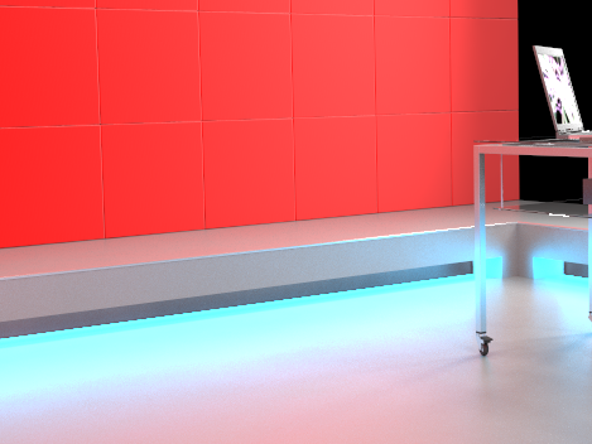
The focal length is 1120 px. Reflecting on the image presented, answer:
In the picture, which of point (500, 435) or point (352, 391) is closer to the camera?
point (500, 435)

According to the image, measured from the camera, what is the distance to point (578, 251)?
486 centimetres

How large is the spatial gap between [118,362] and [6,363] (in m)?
0.37

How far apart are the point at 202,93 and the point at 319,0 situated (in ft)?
2.62

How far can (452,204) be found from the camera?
5984 mm

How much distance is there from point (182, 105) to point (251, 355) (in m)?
1.71

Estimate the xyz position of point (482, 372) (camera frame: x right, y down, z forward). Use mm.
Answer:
(562, 453, 3387)

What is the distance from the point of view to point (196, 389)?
327cm

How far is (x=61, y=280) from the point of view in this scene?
395cm

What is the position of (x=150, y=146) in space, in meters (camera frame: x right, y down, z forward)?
(-0.65, -0.34, 4.98)

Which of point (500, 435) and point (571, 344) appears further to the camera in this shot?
point (571, 344)

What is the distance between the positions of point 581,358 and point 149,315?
169 centimetres

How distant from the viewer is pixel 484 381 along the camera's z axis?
129 inches

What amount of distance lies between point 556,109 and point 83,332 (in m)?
1.89

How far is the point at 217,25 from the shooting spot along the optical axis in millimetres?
5120

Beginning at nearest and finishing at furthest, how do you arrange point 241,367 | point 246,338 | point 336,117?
point 241,367, point 246,338, point 336,117

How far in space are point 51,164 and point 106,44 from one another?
1.89 feet

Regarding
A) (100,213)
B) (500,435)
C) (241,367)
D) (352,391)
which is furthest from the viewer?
(100,213)

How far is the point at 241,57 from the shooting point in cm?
520

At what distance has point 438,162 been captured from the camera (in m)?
5.91

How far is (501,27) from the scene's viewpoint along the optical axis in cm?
608

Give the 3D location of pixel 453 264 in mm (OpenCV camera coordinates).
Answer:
(733, 196, 5222)

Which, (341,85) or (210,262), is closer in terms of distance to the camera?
(210,262)
